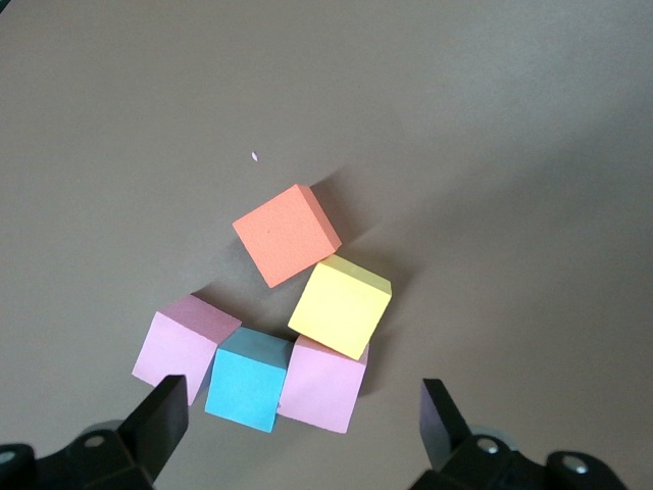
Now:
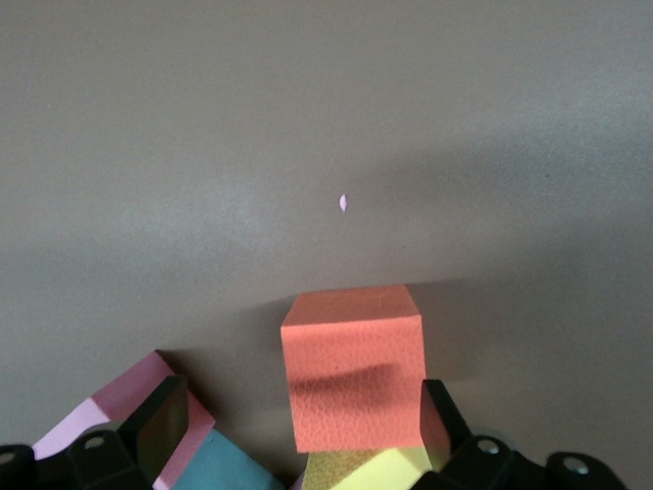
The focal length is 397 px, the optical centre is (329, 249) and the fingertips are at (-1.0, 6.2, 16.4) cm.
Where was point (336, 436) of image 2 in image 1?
[282, 264]
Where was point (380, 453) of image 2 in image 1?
[314, 270]
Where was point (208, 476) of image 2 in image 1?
[243, 342]
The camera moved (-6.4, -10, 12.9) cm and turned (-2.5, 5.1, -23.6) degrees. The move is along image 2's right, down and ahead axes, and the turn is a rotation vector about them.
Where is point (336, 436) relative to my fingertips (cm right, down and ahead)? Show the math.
Match in image 1: (282, 264)
Lens distortion: small
Without the rotation = (282, 264) rotated by (2.5, -5.1, 23.6) degrees = (248, 220)
Parallax in y = 220 - 436 = -216 px
Pixels from centre = 220 - 249 = -29 px
Depth = (focal length · move down - pixels from centre · move ahead) / parallax = (397 · (-10) - (-29) · 12.9) / (-216) = (-3970 - (-374.1)) / (-216) = -3595.9 / (-216) = 16.6 cm
Right of the camera = (x - centre x) · depth / focal length = (336 - 329) · 16.6 / 397 = 0.3 cm
Down from the camera = (y - centre y) · depth / focal length = (436 - 249) · 16.6 / 397 = 7.8 cm
From the fingertips = (right, down, depth) - fingertips = (0.3, 7.8, 16.6) - (-1.0, 6.2, 16.4) = (1.3, 1.6, 0.2) cm
Would the fingertips close on that exact spot? maybe
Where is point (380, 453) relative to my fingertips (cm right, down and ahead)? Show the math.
Match in image 1: (314, 270)
Lens distortion: small
Without the rotation = (314, 270) rotated by (2.5, -5.1, 23.6) degrees = (276, 238)
Parallax in y = 238 - 453 = -215 px
Pixels from centre = 238 - 249 = -11 px
Depth = (focal length · move down - pixels from centre · move ahead) / parallax = (397 · (-10) - (-11) · 12.9) / (-215) = (-3970 - (-141.9)) / (-215) = -3828.1 / (-215) = 17.8 cm
Right of the camera ≈ 2.3 cm
Down from the camera ≈ 9.3 cm
From the fingertips = (right, down, depth) - fingertips = (2.3, 9.3, 17.8) - (-1.0, 6.2, 16.4) = (3.3, 3.1, 1.4) cm
Would the fingertips close on that exact spot? no
